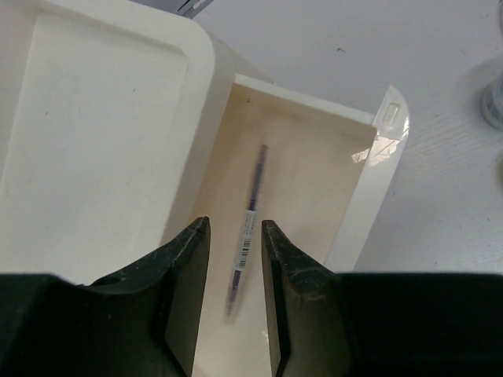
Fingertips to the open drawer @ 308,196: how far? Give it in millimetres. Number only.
87

